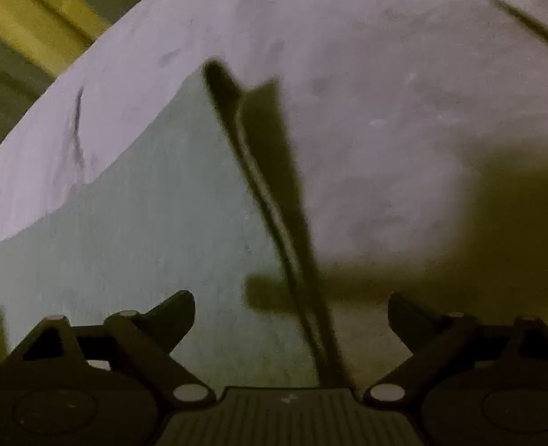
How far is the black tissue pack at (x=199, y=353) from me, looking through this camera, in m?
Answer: Not in the image.
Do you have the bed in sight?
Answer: Yes.
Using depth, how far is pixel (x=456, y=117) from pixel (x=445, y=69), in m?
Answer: About 0.034 metres.
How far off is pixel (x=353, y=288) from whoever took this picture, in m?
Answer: About 0.155 metres.
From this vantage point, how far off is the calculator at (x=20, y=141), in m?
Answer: Calculator not visible.
